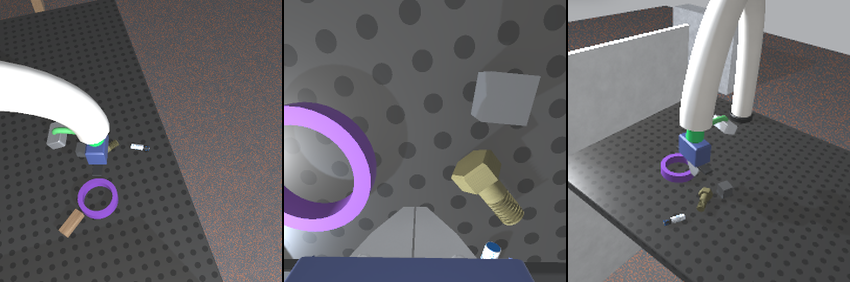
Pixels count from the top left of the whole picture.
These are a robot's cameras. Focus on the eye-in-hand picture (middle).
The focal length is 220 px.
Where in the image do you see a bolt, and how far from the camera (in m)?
[483,175], 0.148 m

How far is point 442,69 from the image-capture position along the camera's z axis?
0.160 metres

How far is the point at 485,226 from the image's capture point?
19.6 cm

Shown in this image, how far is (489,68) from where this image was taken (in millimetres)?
160

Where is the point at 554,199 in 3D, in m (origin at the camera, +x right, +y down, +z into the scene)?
(0.115, 0.053, 0.190)

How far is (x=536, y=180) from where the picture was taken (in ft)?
0.605

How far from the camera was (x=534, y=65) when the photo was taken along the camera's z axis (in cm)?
16.1

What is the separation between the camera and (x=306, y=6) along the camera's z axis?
0.148m

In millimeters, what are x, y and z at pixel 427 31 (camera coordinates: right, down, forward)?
(1, -70, 154)

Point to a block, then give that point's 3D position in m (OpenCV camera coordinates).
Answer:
(505,97), at (0.048, -0.024, 0.137)

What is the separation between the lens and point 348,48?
155 mm

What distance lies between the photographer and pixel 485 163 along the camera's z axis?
147 millimetres
